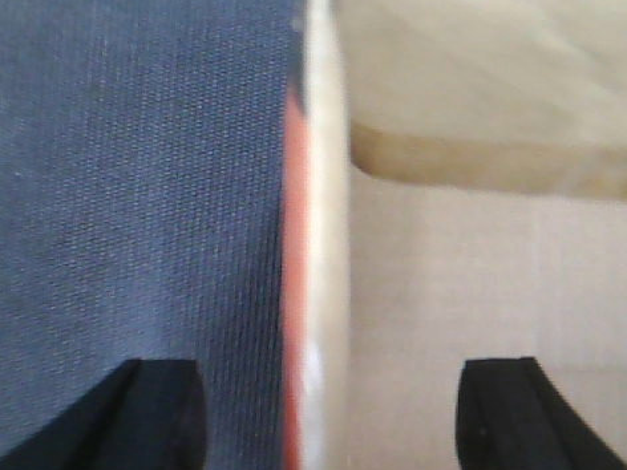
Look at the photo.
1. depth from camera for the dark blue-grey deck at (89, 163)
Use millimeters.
239 mm.
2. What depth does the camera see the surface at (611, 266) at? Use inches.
9.4 in.
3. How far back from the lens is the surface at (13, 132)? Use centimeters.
23.8 cm.
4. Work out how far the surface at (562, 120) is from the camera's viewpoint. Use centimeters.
17.0 cm.
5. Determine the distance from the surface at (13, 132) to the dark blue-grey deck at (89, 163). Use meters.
0.029 m.
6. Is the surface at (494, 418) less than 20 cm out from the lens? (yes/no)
Yes.
